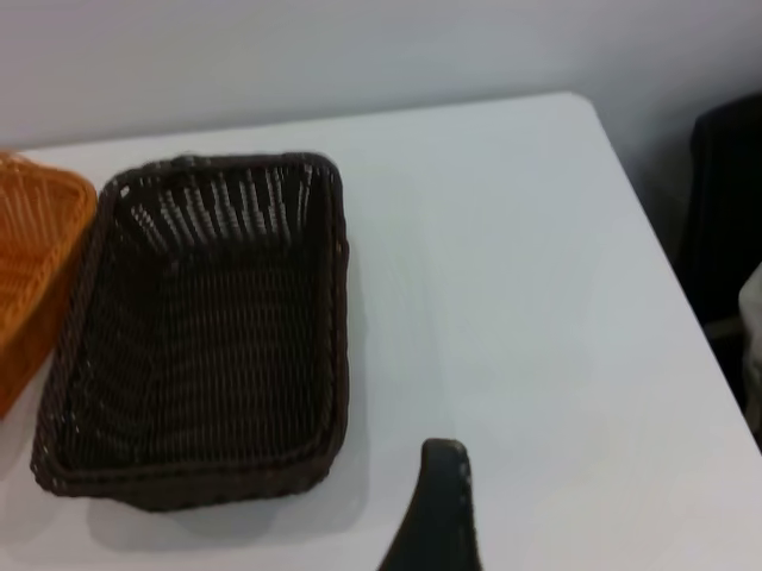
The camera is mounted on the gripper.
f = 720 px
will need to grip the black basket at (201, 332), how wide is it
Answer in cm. ~20.6 cm
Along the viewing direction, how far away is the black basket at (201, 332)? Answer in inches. ~23.9 in
